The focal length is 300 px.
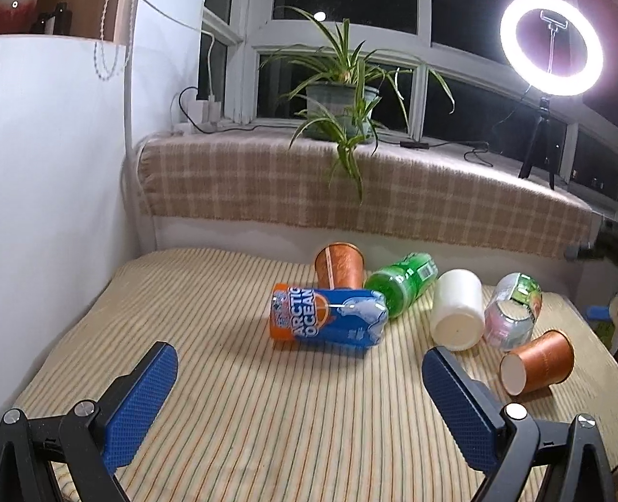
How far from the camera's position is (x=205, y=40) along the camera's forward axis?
2.278 ft

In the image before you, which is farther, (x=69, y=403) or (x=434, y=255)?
(x=434, y=255)

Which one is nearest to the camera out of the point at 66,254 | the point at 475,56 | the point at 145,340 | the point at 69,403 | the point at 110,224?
the point at 69,403

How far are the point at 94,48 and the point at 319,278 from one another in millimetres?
504

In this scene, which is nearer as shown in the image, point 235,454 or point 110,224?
point 235,454

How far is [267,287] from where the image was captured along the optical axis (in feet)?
1.401

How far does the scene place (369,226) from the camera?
48.7 centimetres

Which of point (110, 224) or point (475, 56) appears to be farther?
point (475, 56)

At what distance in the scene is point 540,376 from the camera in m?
0.232

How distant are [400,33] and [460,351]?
1170 millimetres

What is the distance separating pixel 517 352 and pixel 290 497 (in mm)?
276

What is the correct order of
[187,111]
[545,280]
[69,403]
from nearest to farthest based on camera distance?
[69,403] → [545,280] → [187,111]

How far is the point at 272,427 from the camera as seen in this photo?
8.99 inches

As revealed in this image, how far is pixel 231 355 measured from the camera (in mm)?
302

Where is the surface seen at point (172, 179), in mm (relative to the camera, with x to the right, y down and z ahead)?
(-236, -126, 468)

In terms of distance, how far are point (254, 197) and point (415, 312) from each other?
0.308 metres

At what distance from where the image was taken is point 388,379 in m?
0.290

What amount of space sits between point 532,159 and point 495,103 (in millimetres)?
782

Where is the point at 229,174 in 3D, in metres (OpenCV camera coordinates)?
(-0.128, -0.124, 0.460)

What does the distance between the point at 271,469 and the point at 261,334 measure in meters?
0.170

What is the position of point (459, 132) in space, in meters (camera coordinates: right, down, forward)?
(0.661, -0.525, 1.110)

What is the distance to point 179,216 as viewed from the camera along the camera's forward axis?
1.645ft

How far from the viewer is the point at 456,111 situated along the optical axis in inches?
42.15
